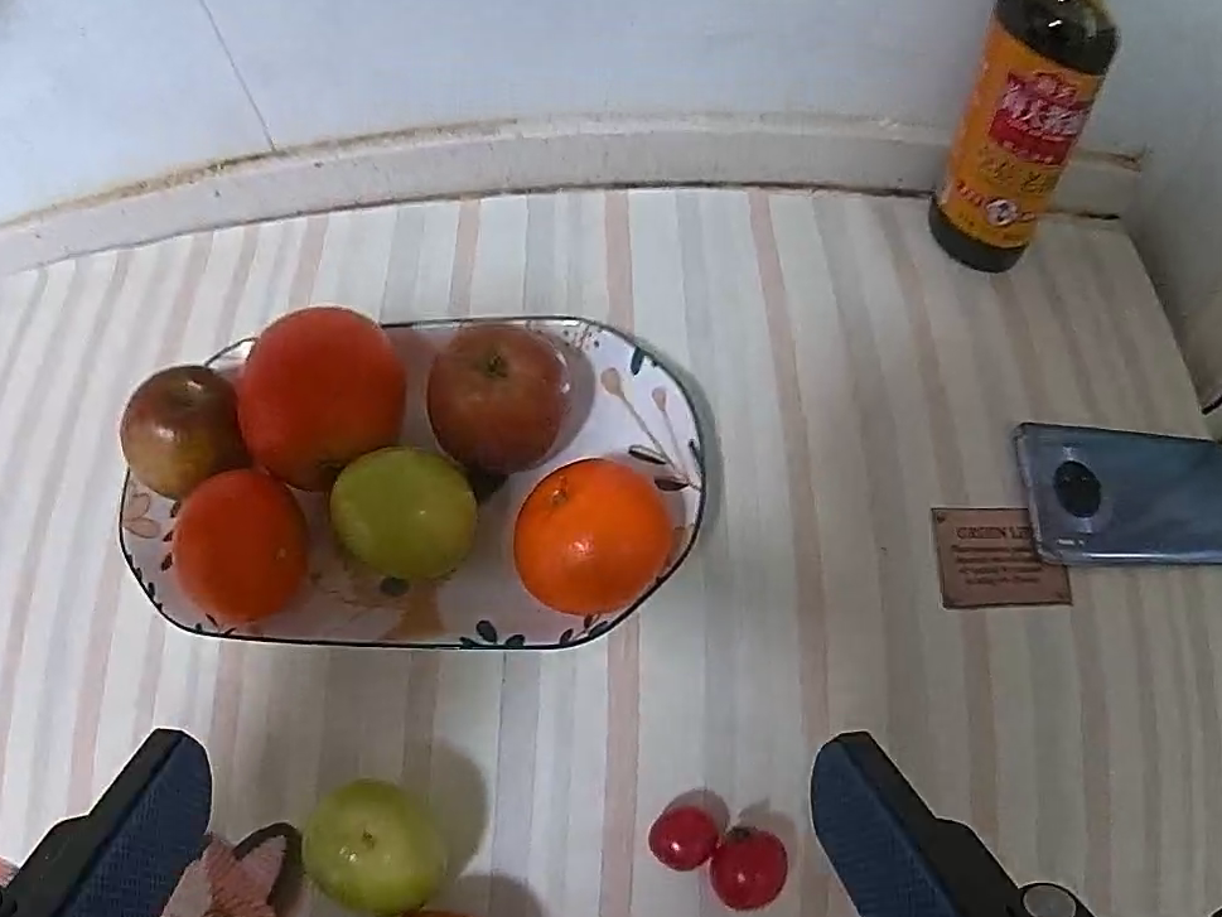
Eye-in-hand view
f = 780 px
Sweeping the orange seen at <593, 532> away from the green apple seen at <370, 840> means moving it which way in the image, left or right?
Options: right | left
right
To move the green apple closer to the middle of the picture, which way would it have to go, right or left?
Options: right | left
right
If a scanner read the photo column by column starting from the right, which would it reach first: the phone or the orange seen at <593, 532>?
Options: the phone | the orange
the phone
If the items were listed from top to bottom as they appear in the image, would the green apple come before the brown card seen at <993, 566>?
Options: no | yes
no
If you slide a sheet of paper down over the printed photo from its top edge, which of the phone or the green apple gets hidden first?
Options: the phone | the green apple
the phone
